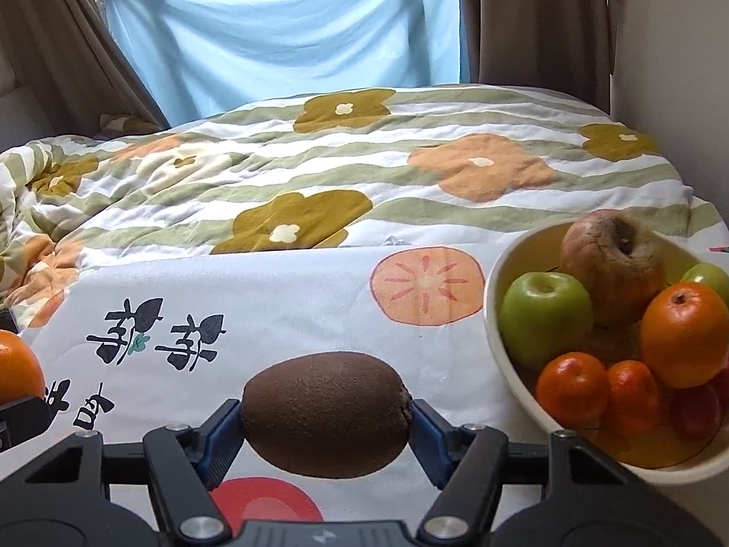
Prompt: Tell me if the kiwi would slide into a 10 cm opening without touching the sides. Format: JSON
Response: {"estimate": true}

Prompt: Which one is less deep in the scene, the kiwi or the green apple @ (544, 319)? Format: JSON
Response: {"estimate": "kiwi"}

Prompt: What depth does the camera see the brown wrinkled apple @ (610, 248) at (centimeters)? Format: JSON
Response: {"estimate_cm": 18.9}

